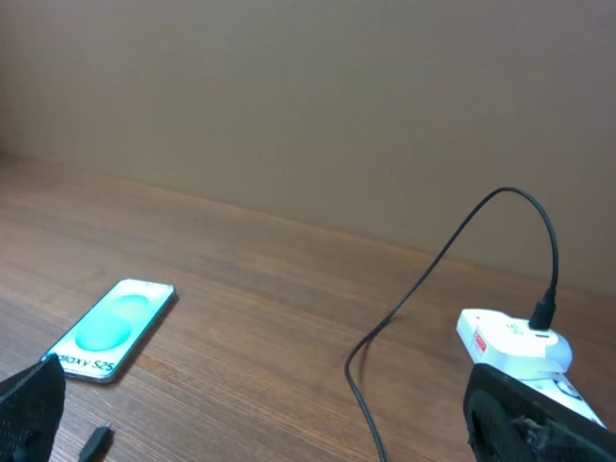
Prompt: Give the horizontal offset in the image from the fingertips to the phone @ [94, 348]. Use inches.
Response: left: 6.0 inches

Prompt: Along the approach direction, how far is the phone @ [94, 348] past the fingertips? Use inches.
Response: 8.6 inches

